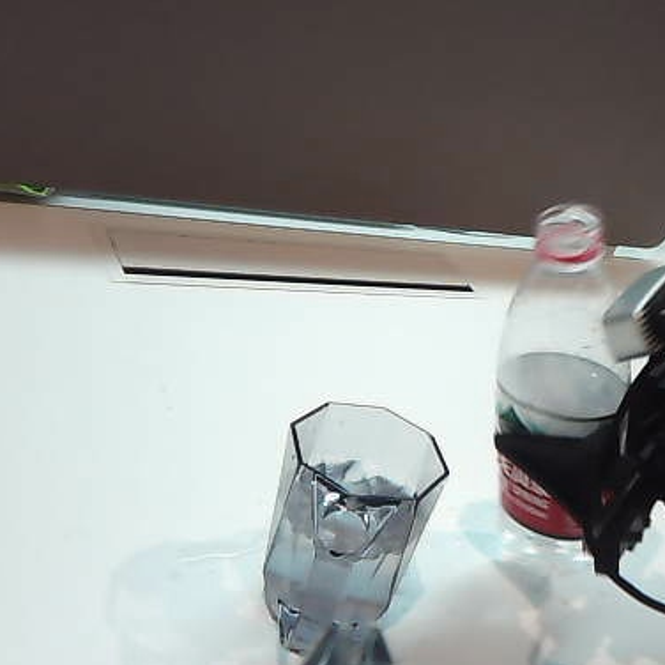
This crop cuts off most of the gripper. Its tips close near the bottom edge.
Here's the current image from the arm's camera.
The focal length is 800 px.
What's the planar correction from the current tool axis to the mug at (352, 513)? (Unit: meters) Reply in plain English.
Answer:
Aligning the claw with the mug at (352, 513) in the gripper's frame takes 0.029 meters to the left and 0.166 meters down.
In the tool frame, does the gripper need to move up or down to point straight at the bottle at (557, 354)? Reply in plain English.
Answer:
For pointing at the bottle at (557, 354), the required vertical shift in gripper coordinates is down.
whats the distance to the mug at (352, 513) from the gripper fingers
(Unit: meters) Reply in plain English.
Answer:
From the fingertips, the distance to the mug at (352, 513) comes to 0.273 meters.
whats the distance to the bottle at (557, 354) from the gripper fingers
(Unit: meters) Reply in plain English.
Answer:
From the fingertips, the distance to the bottle at (557, 354) comes to 0.331 meters.
